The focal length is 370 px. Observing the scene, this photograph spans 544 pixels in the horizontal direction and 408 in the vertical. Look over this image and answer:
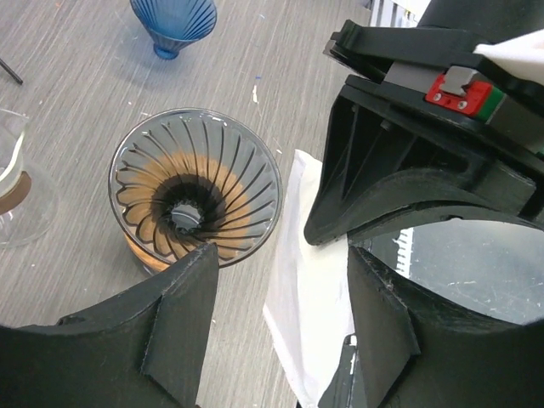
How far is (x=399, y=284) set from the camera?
3.78 inches

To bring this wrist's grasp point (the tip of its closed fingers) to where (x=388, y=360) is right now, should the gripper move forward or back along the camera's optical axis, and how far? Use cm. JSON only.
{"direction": "back", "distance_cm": 6.3}

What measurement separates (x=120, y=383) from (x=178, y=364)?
35mm

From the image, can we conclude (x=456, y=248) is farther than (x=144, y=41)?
Yes

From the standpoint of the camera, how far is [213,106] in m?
0.487

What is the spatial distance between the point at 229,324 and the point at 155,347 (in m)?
0.348

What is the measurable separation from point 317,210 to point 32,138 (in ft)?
1.166

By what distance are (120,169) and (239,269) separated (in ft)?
0.773

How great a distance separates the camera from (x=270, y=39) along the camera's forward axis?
0.556 m

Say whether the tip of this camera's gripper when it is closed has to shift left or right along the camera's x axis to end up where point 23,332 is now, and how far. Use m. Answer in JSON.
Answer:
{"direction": "left", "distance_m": 0.033}

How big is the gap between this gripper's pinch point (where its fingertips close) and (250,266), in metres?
0.296

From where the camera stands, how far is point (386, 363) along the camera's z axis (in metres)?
0.089

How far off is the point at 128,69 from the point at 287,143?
221 mm

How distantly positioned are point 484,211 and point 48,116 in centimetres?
44.0

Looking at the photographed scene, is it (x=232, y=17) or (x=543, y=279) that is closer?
(x=232, y=17)

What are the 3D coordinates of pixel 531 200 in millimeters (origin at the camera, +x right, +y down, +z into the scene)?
(74, -1, 101)

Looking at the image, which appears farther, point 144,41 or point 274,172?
point 144,41

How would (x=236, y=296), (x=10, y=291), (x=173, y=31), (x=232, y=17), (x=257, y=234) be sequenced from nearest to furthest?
(x=257, y=234) → (x=10, y=291) → (x=236, y=296) → (x=173, y=31) → (x=232, y=17)

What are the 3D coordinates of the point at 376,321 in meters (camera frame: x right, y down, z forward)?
(0.028, 0.032, 0.098)

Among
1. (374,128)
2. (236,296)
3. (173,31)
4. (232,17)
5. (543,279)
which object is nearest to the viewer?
(374,128)

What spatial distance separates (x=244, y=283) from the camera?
0.430 metres

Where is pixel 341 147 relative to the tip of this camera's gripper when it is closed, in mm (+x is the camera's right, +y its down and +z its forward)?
(30, -46, 30)

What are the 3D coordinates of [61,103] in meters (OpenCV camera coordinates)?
(-0.236, -0.113, 0.420)

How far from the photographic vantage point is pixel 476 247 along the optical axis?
22.60 inches

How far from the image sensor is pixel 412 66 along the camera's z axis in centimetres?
11.0

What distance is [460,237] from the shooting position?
567 millimetres

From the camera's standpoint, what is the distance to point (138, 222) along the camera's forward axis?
23.0cm
